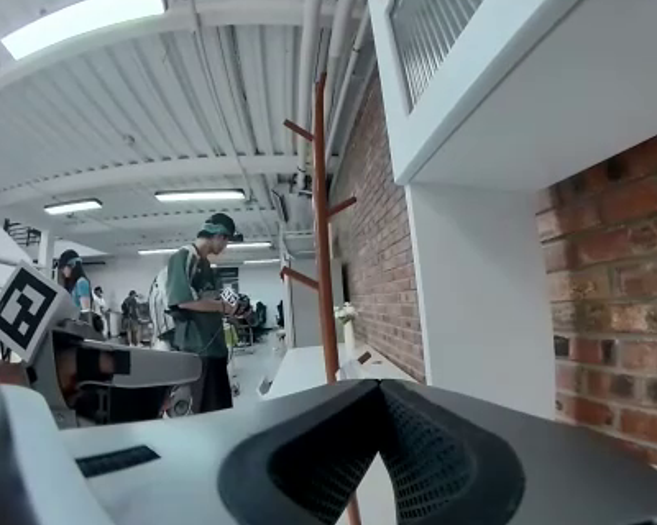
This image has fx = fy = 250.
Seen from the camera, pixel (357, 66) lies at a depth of 5 ft.
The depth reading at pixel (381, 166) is 4 ft.
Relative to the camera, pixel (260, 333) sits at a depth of 15 ft.
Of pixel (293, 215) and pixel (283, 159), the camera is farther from pixel (293, 215).
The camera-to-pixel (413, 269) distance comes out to 3 ft.
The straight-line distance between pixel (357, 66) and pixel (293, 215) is 9 ft.
